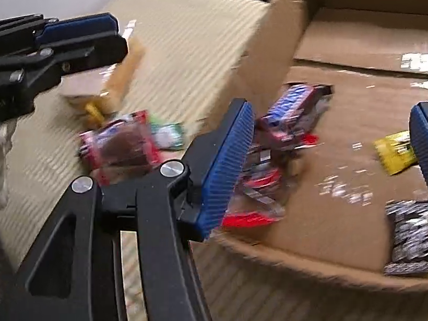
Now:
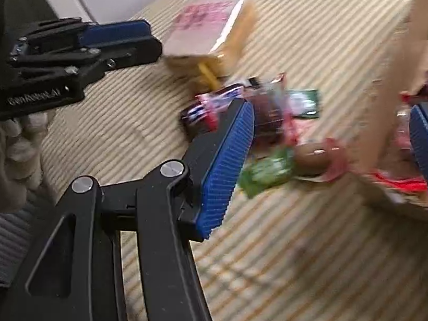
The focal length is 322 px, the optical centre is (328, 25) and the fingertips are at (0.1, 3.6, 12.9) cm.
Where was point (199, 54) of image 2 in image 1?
[88, 94]
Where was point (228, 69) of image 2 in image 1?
[114, 106]
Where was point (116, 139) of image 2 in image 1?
[35, 175]
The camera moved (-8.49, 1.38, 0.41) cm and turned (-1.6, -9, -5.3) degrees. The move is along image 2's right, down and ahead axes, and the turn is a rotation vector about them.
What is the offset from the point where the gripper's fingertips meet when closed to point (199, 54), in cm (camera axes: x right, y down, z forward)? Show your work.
Match in image 1: (88, 94)
Lens distortion: too large to triangulate
Depth: about 28.4 cm
Right of the camera: about -12.1 cm
Down from the camera: about 2.7 cm
Offset = (right, down, depth) - fingertips = (-12.1, 2.7, 28.4) - (0.1, 3.6, 12.9) = (-12.2, -0.9, 15.5) cm
Between the fingers? no
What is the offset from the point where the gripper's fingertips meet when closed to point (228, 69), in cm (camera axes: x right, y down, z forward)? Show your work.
Match in image 1: (114, 106)
Lens distortion: too large to triangulate
Depth: about 29.8 cm
Right of the camera: about -9.7 cm
Down from the camera: about 4.2 cm
Offset = (right, down, depth) - fingertips = (-9.7, 4.2, 29.8) - (0.1, 3.6, 12.9) = (-9.8, 0.6, 16.9) cm
Between the fingers? no
